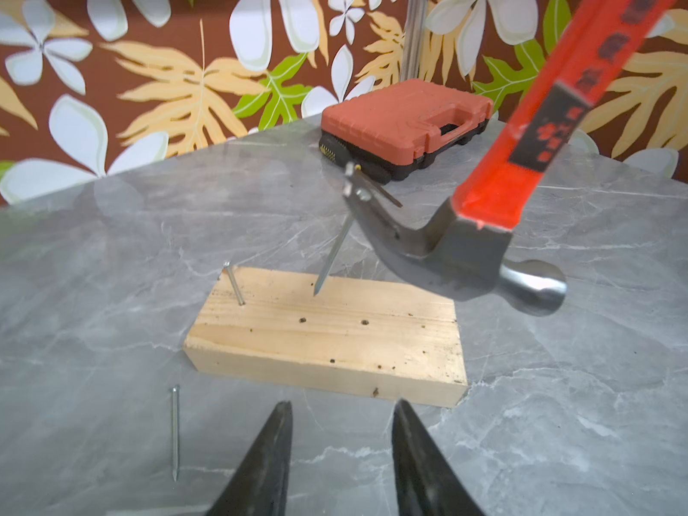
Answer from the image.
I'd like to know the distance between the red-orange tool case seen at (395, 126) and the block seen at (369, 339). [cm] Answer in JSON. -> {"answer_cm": 33.8}
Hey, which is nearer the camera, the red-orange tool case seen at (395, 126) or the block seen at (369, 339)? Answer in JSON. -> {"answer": "block"}
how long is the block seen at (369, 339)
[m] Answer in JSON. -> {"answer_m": 0.200}
